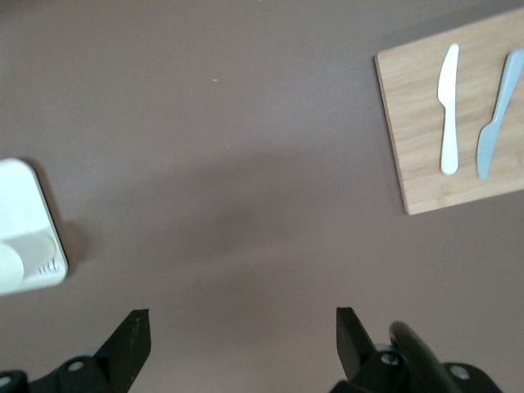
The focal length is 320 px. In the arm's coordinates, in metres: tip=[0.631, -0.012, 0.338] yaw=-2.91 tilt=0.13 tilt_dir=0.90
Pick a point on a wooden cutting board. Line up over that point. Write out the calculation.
Wooden cutting board: pixel (408, 69)
Where the gripper would land: (276, 193)
Gap right in the image: about 0.182 m
Gap up in the image: about 0.177 m
Image right, in the arm's axes = (cos(yaw), sin(yaw)) = (cos(-2.91), sin(-2.91)) = (-0.973, -0.230)
Image up, in the arm's axes = (-sin(yaw), cos(yaw)) = (0.230, -0.973)
Move = gap right * image right + gap up * image up = 0.182 * (-0.973, -0.230) + 0.177 * (0.230, -0.973) = (-0.136, -0.214) m
Goal = tip + move = (0.631, -0.012) + (-0.136, -0.214) = (0.495, -0.226) m
Length of the move = sqrt((-0.136)^2 + (-0.214)^2) = 0.254 m
Lined up to begin with (within 0.02 m)? 0.254 >= 0.02, so no
